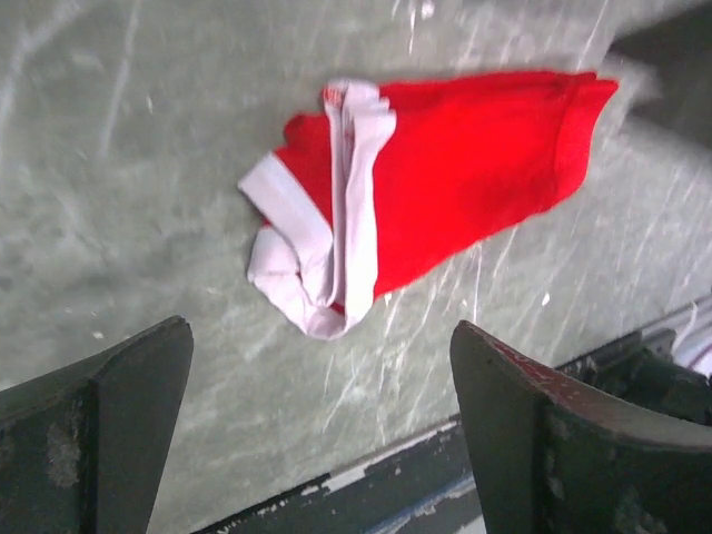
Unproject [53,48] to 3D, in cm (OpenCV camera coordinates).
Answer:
(-9.6, -6.9, 14.7)

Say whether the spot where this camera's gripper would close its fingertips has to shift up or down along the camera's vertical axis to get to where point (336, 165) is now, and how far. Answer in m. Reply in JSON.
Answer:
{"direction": "up", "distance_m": 0.061}

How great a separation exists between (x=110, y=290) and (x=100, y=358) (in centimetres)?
8.7

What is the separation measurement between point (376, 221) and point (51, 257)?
0.136 m

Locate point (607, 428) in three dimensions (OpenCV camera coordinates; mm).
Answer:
(36, 23, 69)

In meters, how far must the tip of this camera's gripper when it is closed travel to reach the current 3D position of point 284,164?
0.079

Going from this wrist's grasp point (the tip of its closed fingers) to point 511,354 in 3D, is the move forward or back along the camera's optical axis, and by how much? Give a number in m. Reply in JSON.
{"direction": "back", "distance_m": 0.039}

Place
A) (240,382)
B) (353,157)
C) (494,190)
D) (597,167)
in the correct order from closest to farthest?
1. (353,157)
2. (240,382)
3. (494,190)
4. (597,167)

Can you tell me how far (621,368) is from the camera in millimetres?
502

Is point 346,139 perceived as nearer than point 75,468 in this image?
No

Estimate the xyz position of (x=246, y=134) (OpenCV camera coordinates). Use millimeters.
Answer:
(-45, -54, 195)

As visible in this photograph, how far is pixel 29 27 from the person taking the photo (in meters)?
0.142

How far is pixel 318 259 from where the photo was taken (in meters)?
0.214

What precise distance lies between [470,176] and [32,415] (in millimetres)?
228

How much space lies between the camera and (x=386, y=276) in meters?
0.248

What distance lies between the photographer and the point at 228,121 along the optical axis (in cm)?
18.9

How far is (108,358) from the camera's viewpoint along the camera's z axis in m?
0.102

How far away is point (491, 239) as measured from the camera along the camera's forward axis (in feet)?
1.048

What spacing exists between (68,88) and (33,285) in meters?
0.068

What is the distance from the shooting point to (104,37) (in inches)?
6.11

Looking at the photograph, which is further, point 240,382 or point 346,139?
point 240,382

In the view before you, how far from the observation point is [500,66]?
0.277 m

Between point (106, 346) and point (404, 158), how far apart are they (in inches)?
6.02

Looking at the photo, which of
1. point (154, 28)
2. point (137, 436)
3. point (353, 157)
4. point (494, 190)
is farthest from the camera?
point (494, 190)

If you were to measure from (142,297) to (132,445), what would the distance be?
9.3cm

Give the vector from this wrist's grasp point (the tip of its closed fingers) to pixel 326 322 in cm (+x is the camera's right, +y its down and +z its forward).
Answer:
(-0.3, 0.8, 8.1)

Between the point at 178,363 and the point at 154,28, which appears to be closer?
the point at 178,363
